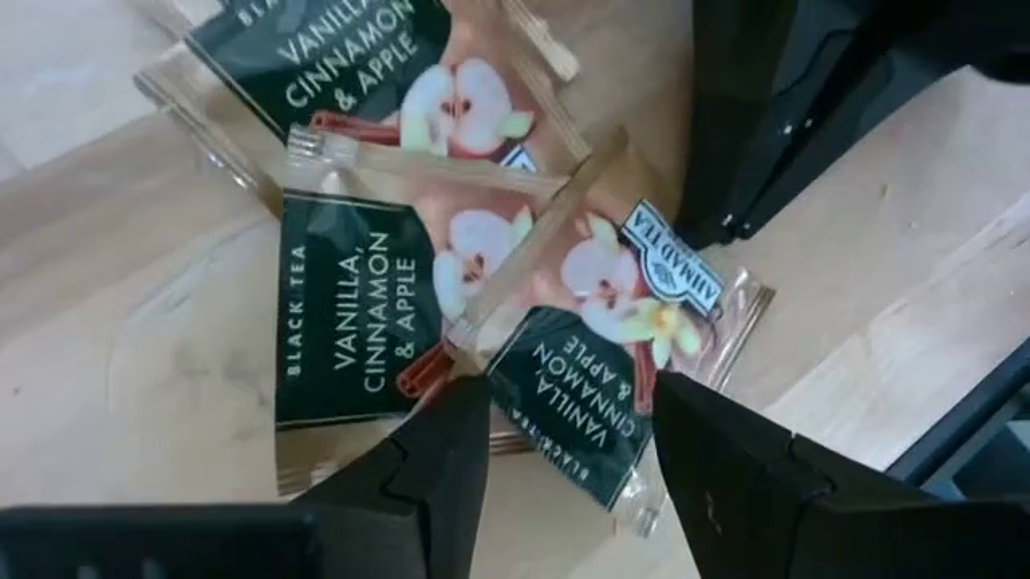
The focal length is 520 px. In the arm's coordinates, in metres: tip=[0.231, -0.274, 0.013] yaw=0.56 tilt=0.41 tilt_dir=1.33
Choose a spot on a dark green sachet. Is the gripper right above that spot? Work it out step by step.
Dark green sachet: at (588, 386)
Where the gripper would land: (558, 380)
Gap right in the image ≈ 0.007 m
Gap up in the image ≈ -0.002 m
Image right, in the arm's axes = (cos(yaw), sin(yaw)) = (cos(0.56), sin(0.56)) = (0.847, 0.531)
Image up, in the arm's axes = (-sin(yaw), cos(yaw)) = (-0.531, 0.847)
Move = gap right × image right + gap up × image up = 0.007 × (0.847, 0.531) + (-0.002) × (-0.531, 0.847) = (0.007, 0.002) m
Goal = tip + move = (0.231, -0.274) + (0.007, 0.002) = (0.238, -0.272) m
Distance to move = √(0.007² + 0.002²) = 0.007 m
Lined up (within 0.02 m)? 0.007 < 0.02, so yes
